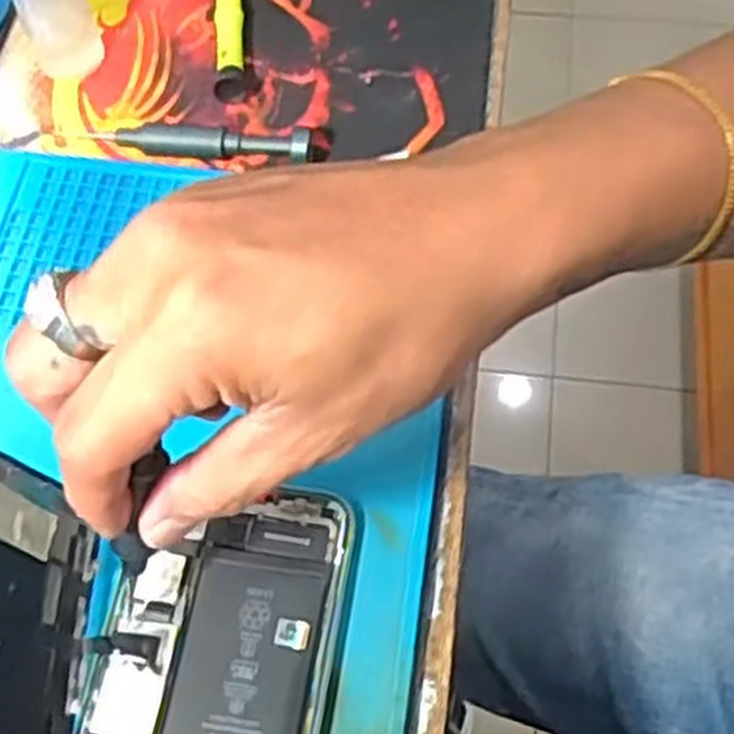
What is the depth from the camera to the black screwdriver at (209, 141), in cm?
41.9
